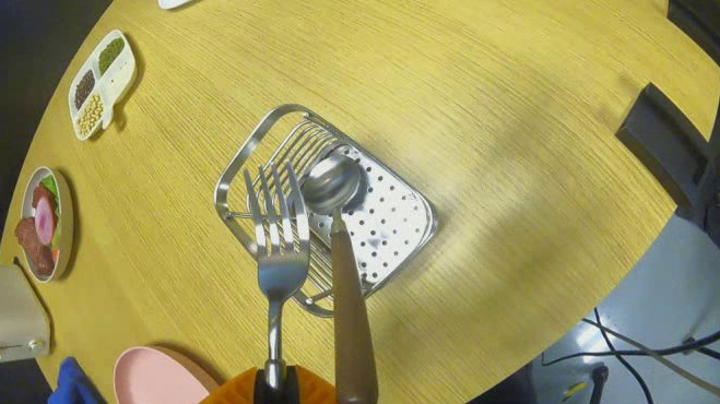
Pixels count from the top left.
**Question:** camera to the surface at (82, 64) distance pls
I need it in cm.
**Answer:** 47.2

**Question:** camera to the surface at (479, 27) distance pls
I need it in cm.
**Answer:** 24.7

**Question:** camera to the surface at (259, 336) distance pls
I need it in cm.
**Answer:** 27.0

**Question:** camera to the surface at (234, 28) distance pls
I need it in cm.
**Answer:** 33.7

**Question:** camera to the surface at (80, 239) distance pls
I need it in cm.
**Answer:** 38.4

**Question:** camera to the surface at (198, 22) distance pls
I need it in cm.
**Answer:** 36.2

